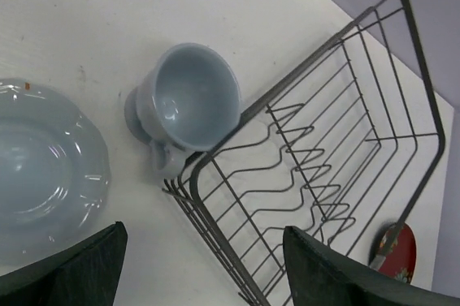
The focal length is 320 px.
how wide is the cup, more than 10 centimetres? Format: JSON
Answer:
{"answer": false}
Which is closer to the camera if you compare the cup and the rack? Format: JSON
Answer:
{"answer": "cup"}
